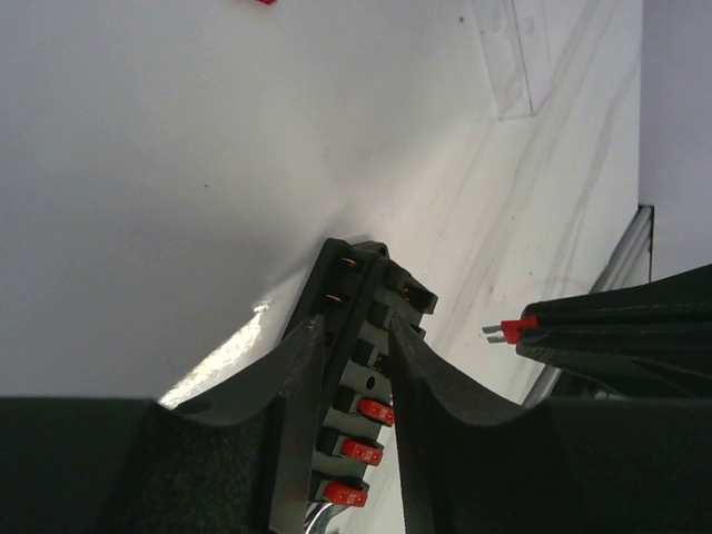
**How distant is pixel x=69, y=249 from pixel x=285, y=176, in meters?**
about 0.073 meters

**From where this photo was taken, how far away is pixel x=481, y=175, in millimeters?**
about 261 millimeters

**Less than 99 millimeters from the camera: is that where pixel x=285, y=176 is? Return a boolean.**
false

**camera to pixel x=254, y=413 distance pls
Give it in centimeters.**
about 6.7 centimeters

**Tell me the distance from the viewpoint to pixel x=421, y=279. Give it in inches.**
about 9.0 inches

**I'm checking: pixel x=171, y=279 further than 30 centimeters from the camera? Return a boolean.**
false

